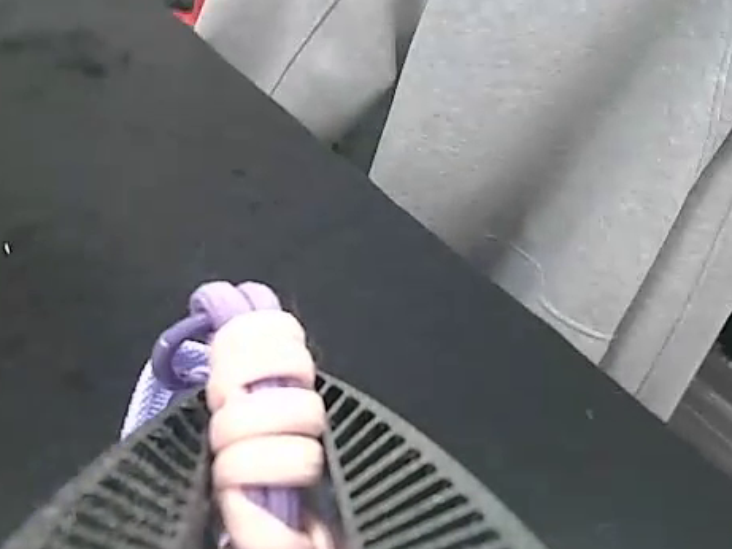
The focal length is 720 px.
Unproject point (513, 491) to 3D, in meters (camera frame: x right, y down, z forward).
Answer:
(0.080, 0.119, 0.403)

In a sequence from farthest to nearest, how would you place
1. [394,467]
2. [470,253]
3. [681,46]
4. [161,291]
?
1. [470,253]
2. [681,46]
3. [161,291]
4. [394,467]

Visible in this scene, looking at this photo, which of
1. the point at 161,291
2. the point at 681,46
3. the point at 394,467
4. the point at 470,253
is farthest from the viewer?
the point at 470,253

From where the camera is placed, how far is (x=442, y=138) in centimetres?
65.6

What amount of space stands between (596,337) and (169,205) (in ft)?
1.289

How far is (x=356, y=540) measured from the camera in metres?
0.092

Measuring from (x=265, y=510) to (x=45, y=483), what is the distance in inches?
11.01

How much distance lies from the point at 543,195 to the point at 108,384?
0.432 metres

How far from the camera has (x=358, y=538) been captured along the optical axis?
92 mm

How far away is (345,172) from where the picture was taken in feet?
1.812

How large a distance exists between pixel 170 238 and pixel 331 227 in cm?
11.2

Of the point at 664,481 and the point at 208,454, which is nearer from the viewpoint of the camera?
the point at 208,454

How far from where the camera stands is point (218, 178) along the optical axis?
1.684ft

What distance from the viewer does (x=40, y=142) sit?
0.492 metres

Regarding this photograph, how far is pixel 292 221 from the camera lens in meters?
0.503

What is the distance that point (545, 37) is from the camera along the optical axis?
23.18 inches

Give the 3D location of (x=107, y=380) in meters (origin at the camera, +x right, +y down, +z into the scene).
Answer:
(-0.140, 0.057, 0.383)

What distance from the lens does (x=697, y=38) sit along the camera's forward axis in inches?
21.77

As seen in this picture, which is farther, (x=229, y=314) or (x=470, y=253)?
(x=470, y=253)

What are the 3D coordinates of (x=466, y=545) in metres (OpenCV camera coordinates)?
(0.012, 0.033, 0.090)

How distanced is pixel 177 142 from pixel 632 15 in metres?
0.359
